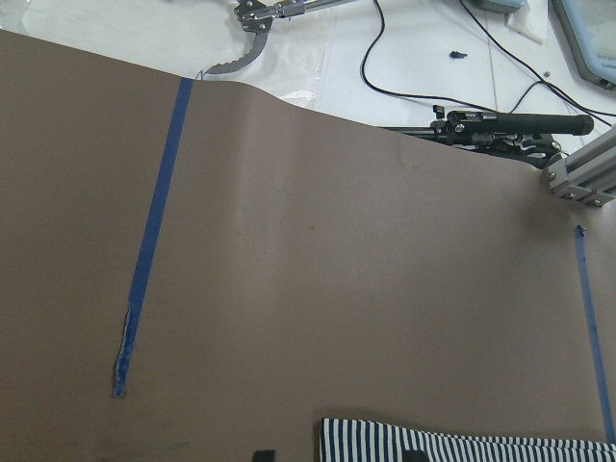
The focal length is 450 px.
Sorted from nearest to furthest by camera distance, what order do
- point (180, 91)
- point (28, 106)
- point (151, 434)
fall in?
point (151, 434), point (28, 106), point (180, 91)

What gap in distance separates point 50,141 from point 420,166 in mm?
310

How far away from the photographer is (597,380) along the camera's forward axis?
39.6 cm

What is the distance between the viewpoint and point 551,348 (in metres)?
0.394

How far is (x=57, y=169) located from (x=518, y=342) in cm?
39.4

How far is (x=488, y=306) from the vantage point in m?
0.390

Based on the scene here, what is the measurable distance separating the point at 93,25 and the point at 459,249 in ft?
1.489

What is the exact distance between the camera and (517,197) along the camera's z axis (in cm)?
44.5

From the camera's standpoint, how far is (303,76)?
55.9 cm

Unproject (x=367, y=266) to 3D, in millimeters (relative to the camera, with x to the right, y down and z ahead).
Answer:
(48, 27, 369)

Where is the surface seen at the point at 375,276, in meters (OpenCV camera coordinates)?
(0.055, 0.035, 0.368)

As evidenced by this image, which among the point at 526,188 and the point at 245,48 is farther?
the point at 245,48

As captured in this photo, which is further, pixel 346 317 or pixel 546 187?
pixel 546 187

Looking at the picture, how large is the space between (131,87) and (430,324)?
312 millimetres

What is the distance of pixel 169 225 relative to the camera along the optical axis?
0.332 meters

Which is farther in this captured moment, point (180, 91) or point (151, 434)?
point (180, 91)

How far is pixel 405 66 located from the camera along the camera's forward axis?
2.034ft

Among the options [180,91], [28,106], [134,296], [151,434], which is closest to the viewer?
[151,434]

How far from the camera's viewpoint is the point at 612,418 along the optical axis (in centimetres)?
38.7

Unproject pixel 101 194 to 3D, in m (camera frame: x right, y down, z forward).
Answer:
(-0.151, -0.028, 0.326)

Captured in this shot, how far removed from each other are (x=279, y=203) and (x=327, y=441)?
181mm

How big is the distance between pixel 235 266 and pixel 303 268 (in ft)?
0.176

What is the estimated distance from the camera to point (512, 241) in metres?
0.424
